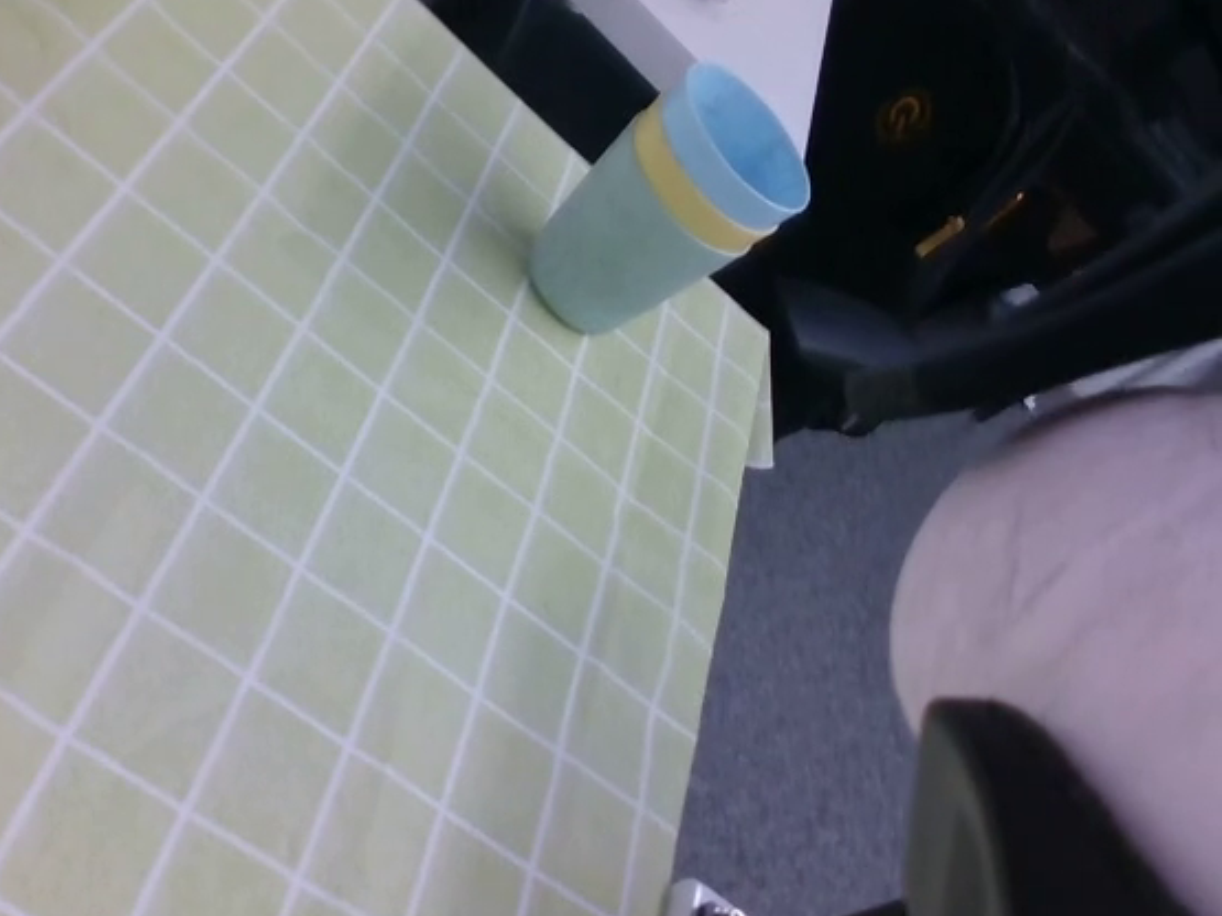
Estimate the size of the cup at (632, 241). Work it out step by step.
True size ≈ 12.3 cm
Edge pixels: (555, 313), (772, 114)
Size in pixels = sqrt((772 - 555)^2 + (313 - 114)^2) = 294 px
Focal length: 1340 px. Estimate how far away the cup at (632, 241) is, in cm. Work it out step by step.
Distance from the camera = focal length * true size / size in pixels = 1340 * 12.3 / 294 = 56.1 cm
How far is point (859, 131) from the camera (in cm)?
135.2
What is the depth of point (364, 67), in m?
0.590
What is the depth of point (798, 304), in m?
1.133
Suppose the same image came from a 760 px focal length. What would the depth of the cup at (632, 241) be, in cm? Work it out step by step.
Distance from the camera = focal length * true size / size in pixels = 760 * 12.3 / 294 = 31.8 cm
